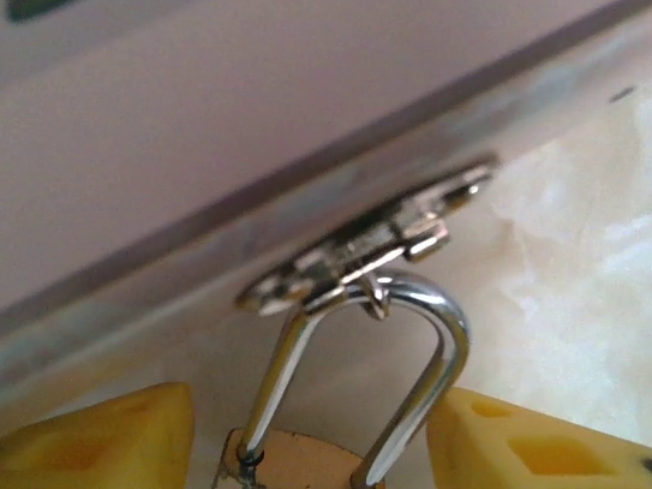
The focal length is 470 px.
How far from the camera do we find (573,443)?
0.072 m

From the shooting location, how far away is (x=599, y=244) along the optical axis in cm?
11.7

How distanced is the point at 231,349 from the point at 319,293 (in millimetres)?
58

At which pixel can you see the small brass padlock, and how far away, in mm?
(297, 478), 81 mm

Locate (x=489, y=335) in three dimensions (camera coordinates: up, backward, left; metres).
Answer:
(-0.021, -0.112, -0.038)

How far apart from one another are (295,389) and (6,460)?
58 mm

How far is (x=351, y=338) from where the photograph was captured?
10.9 centimetres

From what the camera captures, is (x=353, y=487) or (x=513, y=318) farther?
(x=513, y=318)

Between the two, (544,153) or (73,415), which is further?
(544,153)

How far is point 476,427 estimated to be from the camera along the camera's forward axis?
0.075 m

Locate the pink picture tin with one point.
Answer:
(232, 100)

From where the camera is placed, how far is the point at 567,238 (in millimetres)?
116

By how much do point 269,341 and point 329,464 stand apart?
3.1 cm

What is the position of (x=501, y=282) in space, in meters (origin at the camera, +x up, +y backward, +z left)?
(-0.009, -0.114, -0.041)

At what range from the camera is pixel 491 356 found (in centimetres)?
11.1

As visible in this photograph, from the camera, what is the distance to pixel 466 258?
4.48 inches

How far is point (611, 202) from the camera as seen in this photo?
0.388ft
